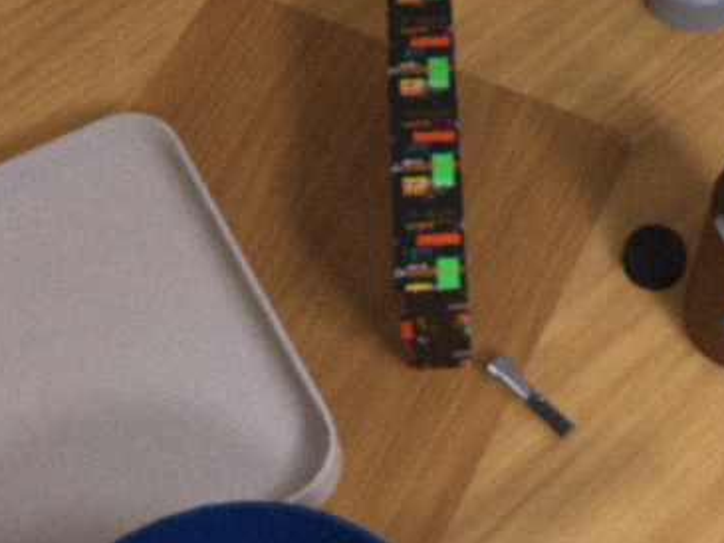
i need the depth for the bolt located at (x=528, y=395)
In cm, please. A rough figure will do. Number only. 71
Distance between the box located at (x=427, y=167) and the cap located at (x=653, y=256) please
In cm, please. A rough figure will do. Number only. 15
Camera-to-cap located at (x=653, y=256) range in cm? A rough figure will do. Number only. 74
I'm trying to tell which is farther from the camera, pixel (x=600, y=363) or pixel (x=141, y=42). pixel (x=141, y=42)
